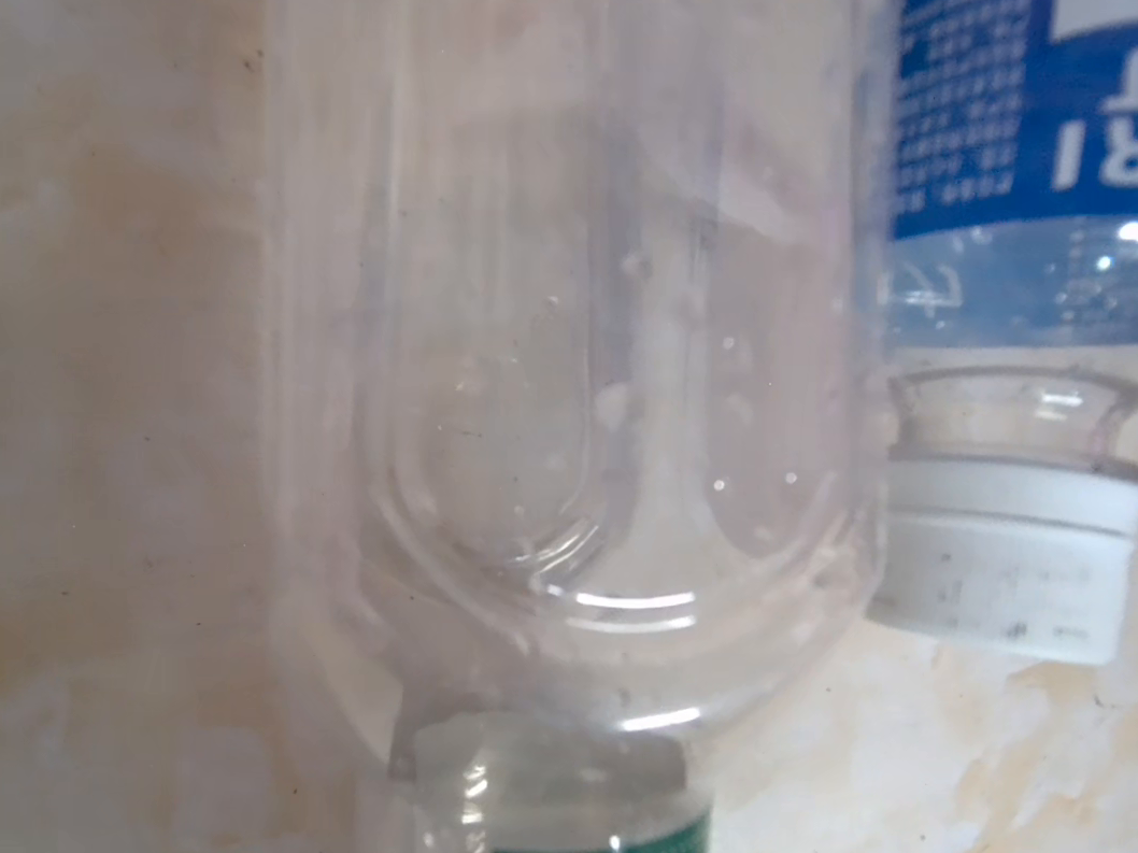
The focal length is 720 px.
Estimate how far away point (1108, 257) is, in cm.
7.8
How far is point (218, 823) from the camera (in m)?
0.10
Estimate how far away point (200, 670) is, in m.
0.10
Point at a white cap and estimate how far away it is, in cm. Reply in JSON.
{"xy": [1011, 538], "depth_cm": 9.0}
